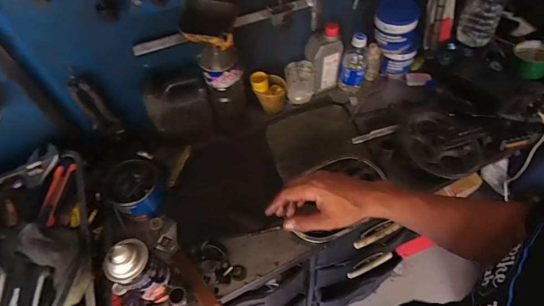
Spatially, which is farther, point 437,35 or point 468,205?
point 437,35

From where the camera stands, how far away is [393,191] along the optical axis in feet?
1.510

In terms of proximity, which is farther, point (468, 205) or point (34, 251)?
point (34, 251)

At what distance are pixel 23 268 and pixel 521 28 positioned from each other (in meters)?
1.196

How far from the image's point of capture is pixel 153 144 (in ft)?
2.658

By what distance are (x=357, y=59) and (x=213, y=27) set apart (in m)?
0.365

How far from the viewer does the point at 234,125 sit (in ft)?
2.580

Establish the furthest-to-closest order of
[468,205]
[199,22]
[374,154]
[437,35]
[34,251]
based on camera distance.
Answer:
1. [437,35]
2. [374,154]
3. [199,22]
4. [34,251]
5. [468,205]

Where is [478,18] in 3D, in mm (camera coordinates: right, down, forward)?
(558, -362, 871)

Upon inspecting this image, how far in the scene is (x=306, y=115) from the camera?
32.68 inches

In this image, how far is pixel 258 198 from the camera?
0.714 meters

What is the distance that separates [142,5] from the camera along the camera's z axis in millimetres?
574

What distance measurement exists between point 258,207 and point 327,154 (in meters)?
0.197

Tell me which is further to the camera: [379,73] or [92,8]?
[379,73]

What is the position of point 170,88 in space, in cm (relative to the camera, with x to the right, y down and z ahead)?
(-20.1, -12.8, 67.9)

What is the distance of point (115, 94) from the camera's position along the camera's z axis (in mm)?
700

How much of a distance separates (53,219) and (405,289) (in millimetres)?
1293

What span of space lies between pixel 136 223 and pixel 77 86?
28.7 centimetres

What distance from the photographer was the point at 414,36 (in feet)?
2.580

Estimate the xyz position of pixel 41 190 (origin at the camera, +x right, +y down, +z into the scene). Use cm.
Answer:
(-42.4, 6.9, 63.9)

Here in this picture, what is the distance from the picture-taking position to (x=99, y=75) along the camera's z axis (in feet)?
2.152

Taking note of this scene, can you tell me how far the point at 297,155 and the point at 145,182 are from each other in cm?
32.1

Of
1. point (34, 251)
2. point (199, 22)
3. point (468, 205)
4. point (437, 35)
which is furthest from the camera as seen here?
point (437, 35)
